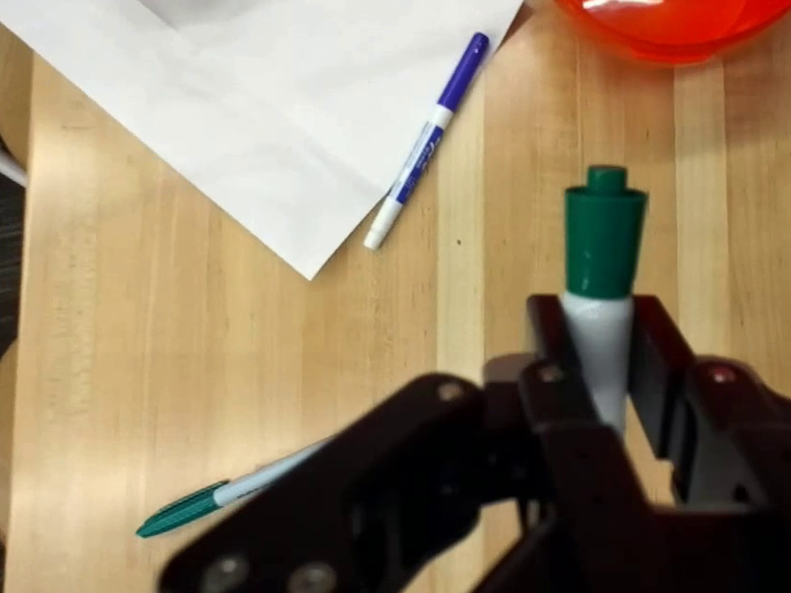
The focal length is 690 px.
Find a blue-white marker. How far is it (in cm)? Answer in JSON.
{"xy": [479, 44], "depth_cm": 39.0}
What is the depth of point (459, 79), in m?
0.390
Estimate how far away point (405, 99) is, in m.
0.404
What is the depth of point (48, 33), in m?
0.436
